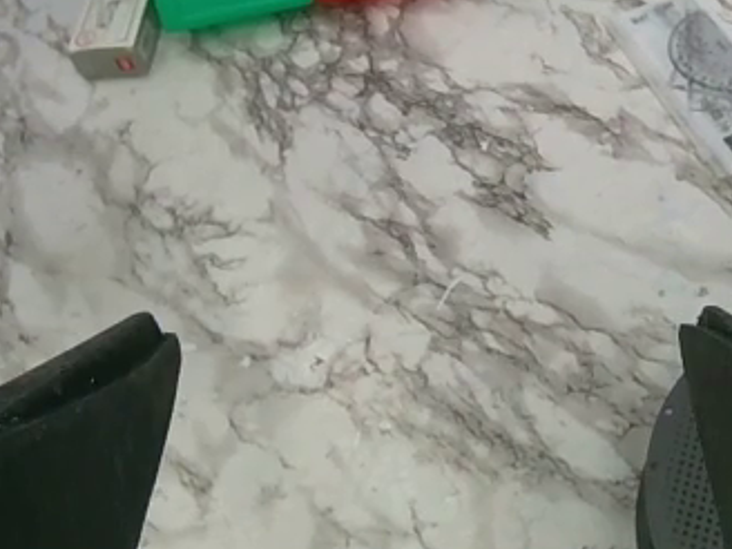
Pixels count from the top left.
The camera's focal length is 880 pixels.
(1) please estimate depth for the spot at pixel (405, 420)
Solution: ~20.8 in
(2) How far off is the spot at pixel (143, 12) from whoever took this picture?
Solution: ~28.0 in
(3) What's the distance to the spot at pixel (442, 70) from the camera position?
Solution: ~26.2 in
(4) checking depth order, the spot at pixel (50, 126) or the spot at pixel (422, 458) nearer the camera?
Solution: The spot at pixel (422, 458)
